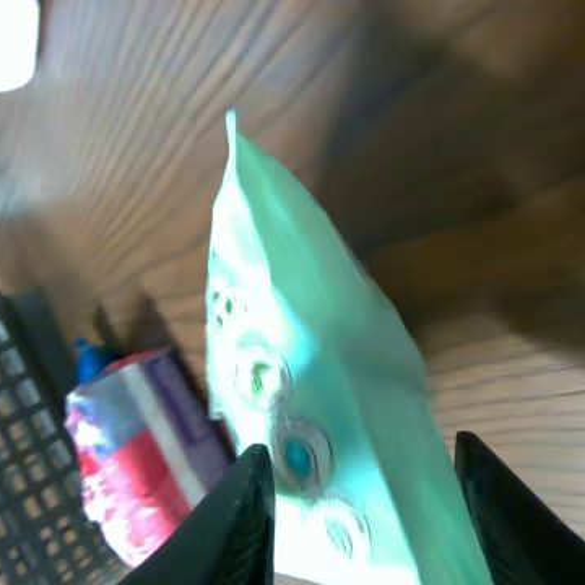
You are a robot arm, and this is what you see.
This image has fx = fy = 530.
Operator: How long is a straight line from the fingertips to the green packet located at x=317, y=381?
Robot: 20mm.
